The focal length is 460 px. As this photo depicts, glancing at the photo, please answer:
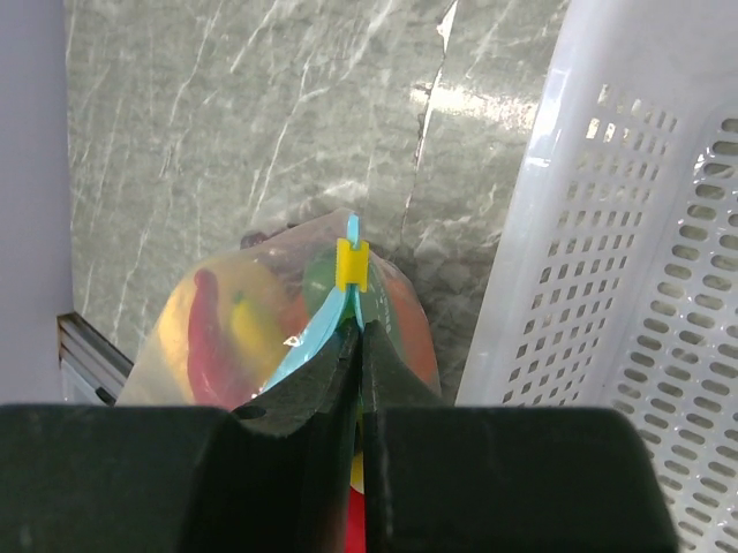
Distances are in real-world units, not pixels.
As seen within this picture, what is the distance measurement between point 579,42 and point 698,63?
7.2 cm

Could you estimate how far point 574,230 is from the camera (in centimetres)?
16.5

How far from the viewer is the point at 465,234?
0.911 ft

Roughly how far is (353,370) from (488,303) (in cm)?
6.9

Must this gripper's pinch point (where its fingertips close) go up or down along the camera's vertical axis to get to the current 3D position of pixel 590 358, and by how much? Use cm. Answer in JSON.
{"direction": "down", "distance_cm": 2.4}

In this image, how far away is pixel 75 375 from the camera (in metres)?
0.676

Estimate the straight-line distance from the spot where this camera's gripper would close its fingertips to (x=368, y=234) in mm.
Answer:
177

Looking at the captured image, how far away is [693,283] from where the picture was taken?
20.9 centimetres

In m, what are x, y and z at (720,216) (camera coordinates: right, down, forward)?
(0.153, -0.026, 0.200)

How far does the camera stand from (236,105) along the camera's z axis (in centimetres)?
37.5

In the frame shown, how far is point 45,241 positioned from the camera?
61.6 centimetres

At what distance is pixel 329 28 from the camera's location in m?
0.309

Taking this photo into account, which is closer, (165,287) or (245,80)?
(245,80)

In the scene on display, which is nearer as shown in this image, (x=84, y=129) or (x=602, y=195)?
(x=602, y=195)

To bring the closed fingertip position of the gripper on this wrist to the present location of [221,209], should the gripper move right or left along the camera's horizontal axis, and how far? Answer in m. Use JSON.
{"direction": "left", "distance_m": 0.136}

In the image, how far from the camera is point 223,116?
15.27 inches

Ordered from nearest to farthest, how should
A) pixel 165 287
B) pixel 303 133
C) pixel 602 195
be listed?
pixel 602 195 → pixel 303 133 → pixel 165 287

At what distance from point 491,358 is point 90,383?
0.677 m

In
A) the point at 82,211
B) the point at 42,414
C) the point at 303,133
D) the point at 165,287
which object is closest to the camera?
the point at 42,414

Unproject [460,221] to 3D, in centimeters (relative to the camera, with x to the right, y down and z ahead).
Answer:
(5.1, -3.2, 27.8)

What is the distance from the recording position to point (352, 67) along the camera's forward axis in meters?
0.303

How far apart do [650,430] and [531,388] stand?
169mm

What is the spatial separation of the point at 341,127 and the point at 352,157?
2.3 centimetres

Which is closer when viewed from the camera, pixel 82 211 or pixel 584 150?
pixel 584 150

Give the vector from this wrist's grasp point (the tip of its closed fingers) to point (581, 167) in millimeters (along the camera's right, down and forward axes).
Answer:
(74, -54, 1)

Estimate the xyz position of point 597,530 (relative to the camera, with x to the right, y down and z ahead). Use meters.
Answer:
(0.014, 0.016, 0.029)

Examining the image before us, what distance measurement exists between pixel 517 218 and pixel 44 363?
783 mm
